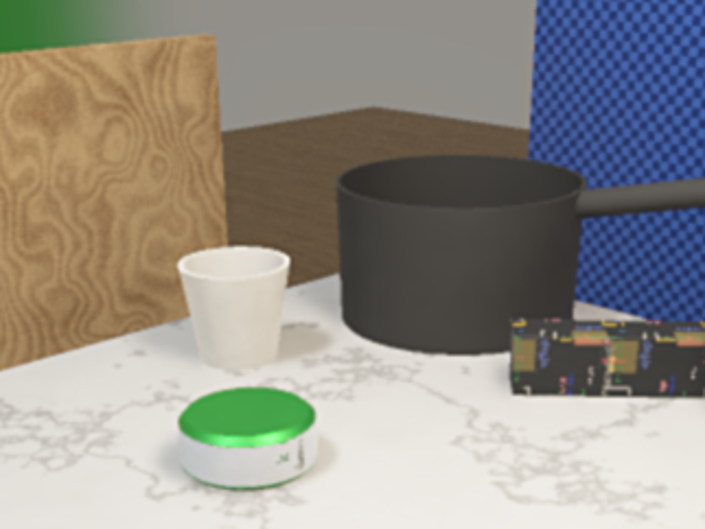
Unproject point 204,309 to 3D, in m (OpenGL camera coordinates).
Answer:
(-0.108, -0.033, -0.822)

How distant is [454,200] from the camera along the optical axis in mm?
1025

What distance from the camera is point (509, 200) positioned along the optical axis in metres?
1.010

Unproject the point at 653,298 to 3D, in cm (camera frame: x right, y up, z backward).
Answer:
(31.1, -3.6, -117.2)

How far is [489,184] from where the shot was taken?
1.015 metres

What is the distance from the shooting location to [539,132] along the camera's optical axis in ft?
4.065

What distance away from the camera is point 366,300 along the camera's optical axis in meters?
0.887

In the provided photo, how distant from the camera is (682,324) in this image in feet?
2.599

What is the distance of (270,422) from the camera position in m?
0.664

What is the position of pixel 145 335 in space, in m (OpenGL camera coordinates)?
(-0.168, -0.058, -0.915)

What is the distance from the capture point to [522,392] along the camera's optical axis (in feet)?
2.575

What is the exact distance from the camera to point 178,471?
68.0 centimetres
